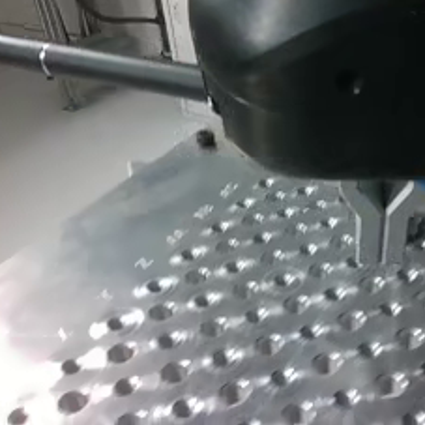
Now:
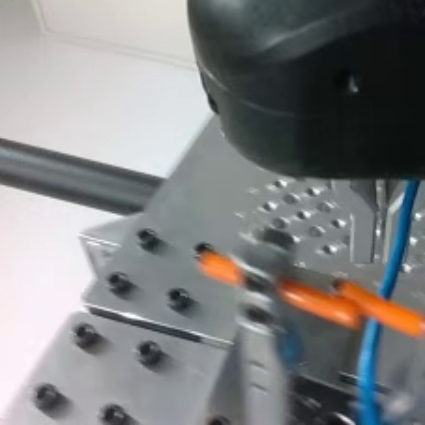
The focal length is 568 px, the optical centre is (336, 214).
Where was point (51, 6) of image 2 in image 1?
hidden
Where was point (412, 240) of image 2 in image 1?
out of view
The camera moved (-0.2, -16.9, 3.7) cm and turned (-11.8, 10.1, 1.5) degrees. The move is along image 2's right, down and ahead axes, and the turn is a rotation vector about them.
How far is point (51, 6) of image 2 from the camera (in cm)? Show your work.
Match in image 1: hidden, so can't triangulate
Depth ≈ 160.8 cm
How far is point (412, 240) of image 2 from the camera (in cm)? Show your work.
Match in image 1: out of view, so can't triangulate
Depth ≈ 31.4 cm
